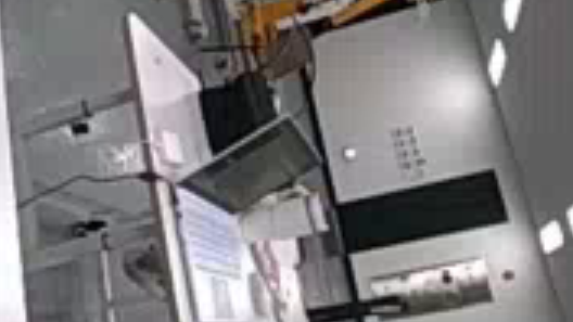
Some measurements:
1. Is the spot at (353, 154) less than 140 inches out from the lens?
No.
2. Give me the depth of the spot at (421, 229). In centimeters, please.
The camera is 865.3 centimeters from the spot at (421, 229).
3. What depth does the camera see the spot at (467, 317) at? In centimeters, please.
I'd say 883.0 centimeters.
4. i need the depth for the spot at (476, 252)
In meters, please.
8.664 meters from the camera.
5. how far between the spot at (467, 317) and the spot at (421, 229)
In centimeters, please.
They're about 120.4 centimeters apart.
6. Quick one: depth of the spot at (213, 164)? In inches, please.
Around 48.2 inches.
